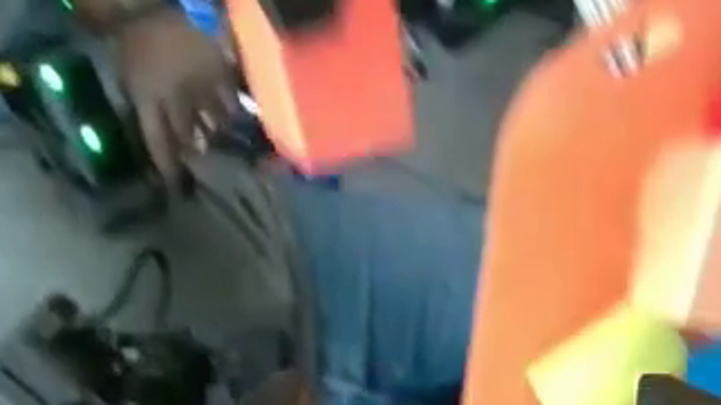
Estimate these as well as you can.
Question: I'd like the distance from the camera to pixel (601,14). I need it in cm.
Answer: 39.9 centimeters

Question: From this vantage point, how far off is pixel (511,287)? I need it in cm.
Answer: 32.2 centimeters

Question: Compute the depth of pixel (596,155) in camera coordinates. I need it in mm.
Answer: 340 millimeters

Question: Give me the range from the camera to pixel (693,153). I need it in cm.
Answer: 24.3 centimeters

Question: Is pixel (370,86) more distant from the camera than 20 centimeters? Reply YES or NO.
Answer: NO

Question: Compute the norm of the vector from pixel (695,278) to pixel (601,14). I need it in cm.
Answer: 21.8 centimeters

